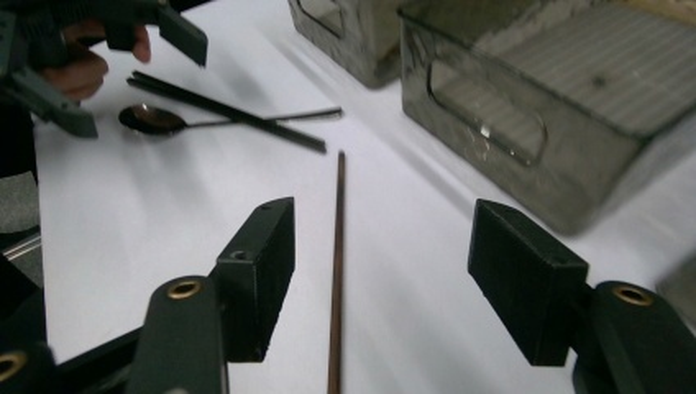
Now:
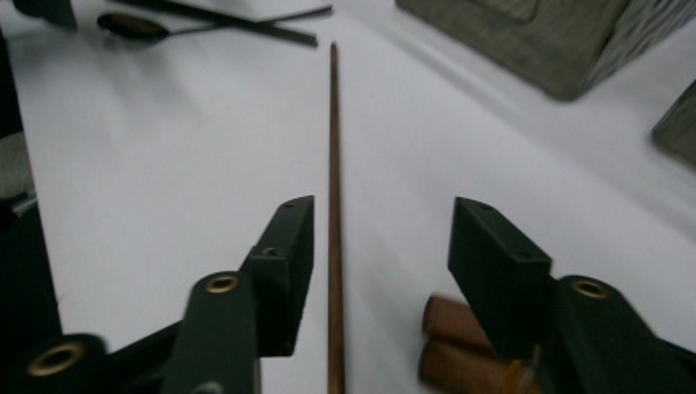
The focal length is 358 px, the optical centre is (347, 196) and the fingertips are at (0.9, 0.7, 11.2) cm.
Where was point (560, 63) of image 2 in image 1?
[563, 192]
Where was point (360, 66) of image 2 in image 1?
[366, 179]
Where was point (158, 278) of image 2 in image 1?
out of view
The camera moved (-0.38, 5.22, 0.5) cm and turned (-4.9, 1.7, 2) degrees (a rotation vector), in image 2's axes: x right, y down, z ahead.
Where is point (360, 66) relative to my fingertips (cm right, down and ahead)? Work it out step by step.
In image 1: (366, 179)
Lens distortion: small
With the camera's turn undone = (366, 179) rotated by (4.9, -1.7, -2) degrees = (354, 148)
Shift in y = 148 - 66 = 82 px
Pixels from centre = 148 - 196 = -48 px
Depth = (focal length * move down - pixels from centre * move ahead) / shift = (358 * 5.22 - (-48) * 0.5) / 82 = (1868.76 - (-24)) / 82 = 1892.76 / 82 = 23.1 cm
Right of the camera = (x - centre x) * depth / focal length = (360 - 347) * 23.1 / 358 = 0.8 cm
Down from the camera = (y - centre y) * depth / focal length = (66 - 196) * 23.1 / 358 = -8.4 cm
From the fingertips = (right, down, depth) - fingertips = (0.8, -8.4, 23.1) - (0.9, 0.7, 11.2) = (-0.1, -9.1, 11.9) cm
Between the fingers? no
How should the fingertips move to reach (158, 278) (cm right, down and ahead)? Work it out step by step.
In image 1: out of view, so can't triangulate
Depth: about 17.2 cm
Right of the camera = (x - centre x) * depth / focal length = (158 - 347) * 17.2 / 358 = -9.1 cm
Down from the camera = (y - centre y) * depth / focal length = (278 - 196) * 17.2 / 358 = 3.9 cm
From the fingertips = (right, down, depth) - fingertips = (-9.1, 3.9, 17.2) - (0.9, 0.7, 11.2) = (-10.0, 3.2, 6.0) cm
Between the fingers? no
